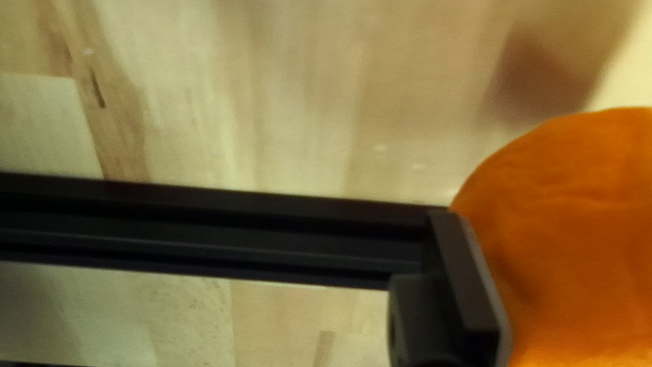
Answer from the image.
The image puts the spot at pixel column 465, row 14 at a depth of 0.181 metres.
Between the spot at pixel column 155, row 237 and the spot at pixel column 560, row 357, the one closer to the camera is the spot at pixel column 560, row 357.
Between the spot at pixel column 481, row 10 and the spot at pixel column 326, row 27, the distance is 0.034 metres.
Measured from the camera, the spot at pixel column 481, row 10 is 0.180 metres away.
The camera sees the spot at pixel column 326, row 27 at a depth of 0.186 metres.
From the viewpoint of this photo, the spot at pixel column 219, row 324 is 0.323 metres away.
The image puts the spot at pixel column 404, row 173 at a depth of 0.232 metres.
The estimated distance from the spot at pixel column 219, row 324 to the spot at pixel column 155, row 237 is 0.098 metres.
